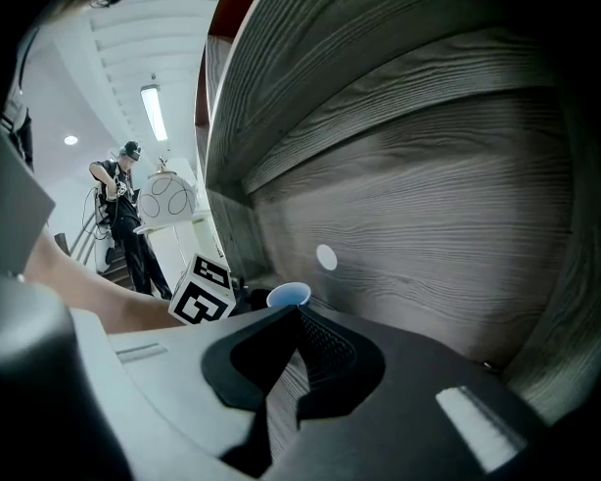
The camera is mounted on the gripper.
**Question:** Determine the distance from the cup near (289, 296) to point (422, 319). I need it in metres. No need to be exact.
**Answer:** 0.21

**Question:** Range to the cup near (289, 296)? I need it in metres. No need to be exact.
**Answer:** 0.25

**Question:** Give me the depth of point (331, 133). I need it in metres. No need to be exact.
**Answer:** 0.15

